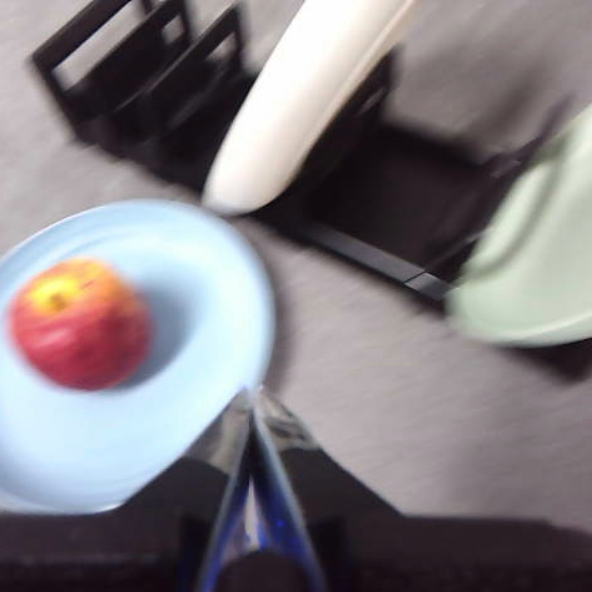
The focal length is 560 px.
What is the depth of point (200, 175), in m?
0.39
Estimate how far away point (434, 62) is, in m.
0.44
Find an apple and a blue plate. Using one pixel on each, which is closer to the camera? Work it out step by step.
Apple: at (80, 320), depth ≈ 28.6 cm
Blue plate: at (181, 313), depth ≈ 35.9 cm
Comparison: 28.6 < 35.9
Closer: apple
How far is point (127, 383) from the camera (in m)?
0.34
